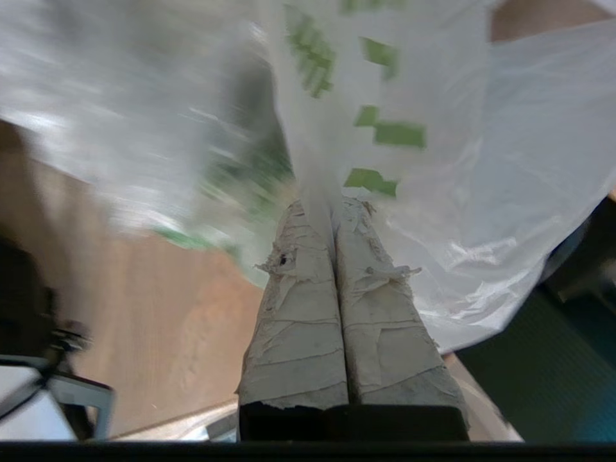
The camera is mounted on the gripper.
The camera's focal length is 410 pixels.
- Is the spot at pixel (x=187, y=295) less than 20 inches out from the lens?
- no
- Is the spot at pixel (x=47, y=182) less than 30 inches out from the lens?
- yes
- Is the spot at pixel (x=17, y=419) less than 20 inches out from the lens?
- yes
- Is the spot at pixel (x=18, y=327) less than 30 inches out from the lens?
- yes
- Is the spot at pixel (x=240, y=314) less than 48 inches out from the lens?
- yes
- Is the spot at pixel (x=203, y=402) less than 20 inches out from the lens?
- no
